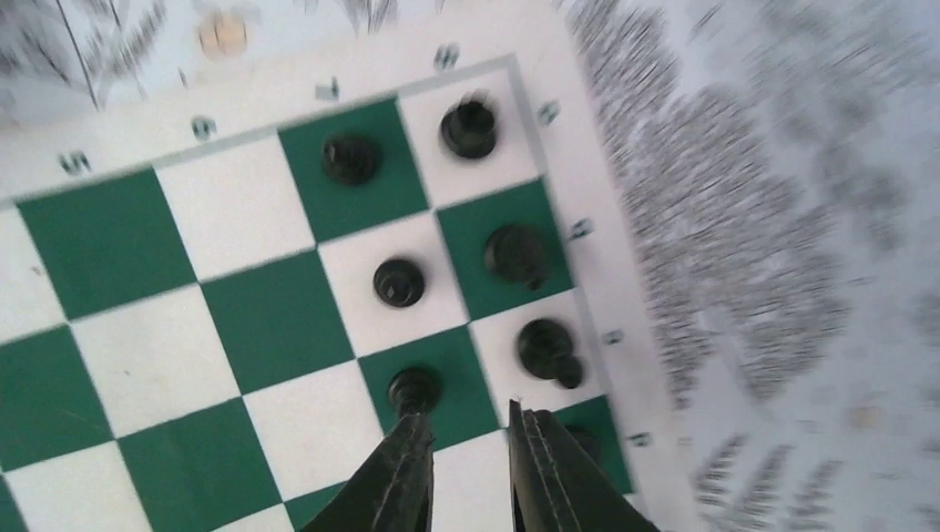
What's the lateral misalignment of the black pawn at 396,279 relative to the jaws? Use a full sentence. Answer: Lining my fingers up with the black pawn at 396,279 takes a sideways move of 2.5 centimetres to the left.
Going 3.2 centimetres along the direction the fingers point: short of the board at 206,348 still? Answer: Yes.
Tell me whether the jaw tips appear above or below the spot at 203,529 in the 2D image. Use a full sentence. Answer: The jaw tips appear above the spot at 203,529 in the 2D image.
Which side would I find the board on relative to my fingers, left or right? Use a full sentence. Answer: For alignment with the board, the direction of travel is left.
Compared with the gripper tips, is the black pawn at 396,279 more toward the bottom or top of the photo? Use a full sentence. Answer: The black pawn at 396,279 is closer to the top edge than the gripper tips.
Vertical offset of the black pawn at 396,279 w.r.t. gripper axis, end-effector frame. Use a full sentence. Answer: Looking through the wrist camera, the vertical separation between the gripper's forward line and the black pawn at 396,279 is 1.1 centimetres up.
